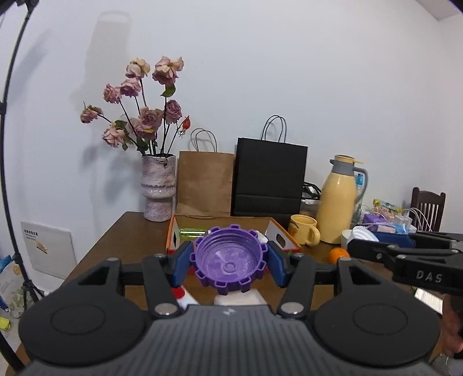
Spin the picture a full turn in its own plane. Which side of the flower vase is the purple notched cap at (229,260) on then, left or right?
right
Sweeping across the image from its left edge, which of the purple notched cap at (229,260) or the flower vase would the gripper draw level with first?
the flower vase
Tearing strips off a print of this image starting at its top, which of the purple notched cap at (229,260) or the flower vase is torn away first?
the flower vase
